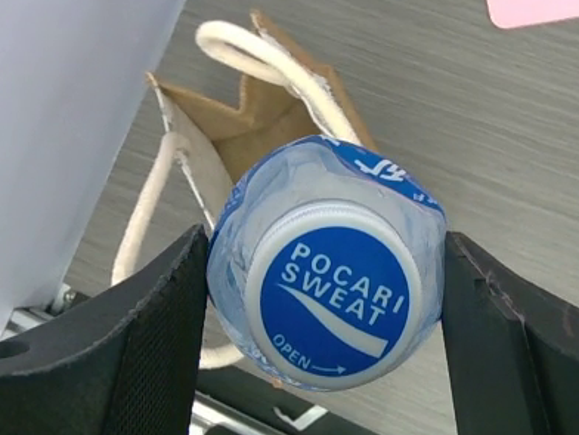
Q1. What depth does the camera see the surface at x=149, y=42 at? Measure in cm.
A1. 56.1 cm.

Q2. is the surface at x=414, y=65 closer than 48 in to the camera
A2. Yep.

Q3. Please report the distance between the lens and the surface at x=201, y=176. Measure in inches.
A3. 15.8 in.

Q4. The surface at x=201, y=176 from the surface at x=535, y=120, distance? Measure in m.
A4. 0.287 m.

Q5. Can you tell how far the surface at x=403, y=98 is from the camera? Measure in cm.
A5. 50.5 cm.

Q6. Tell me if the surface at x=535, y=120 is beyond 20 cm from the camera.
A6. Yep.

